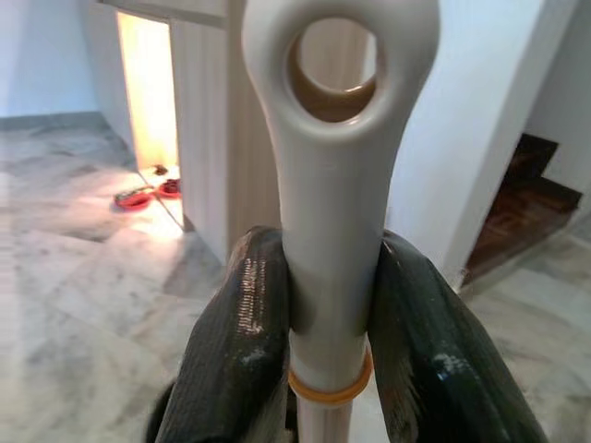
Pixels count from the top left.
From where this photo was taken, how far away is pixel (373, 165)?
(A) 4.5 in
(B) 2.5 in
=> (B) 2.5 in
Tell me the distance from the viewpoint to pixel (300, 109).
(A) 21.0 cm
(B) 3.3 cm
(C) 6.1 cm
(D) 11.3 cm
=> (C) 6.1 cm
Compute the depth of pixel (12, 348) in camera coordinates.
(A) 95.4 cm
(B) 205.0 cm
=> (A) 95.4 cm
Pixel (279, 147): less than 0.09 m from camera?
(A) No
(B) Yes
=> (B) Yes
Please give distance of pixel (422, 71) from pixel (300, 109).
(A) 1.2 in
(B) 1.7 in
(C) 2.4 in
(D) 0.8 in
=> (D) 0.8 in
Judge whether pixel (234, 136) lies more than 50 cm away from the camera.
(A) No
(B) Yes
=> (B) Yes
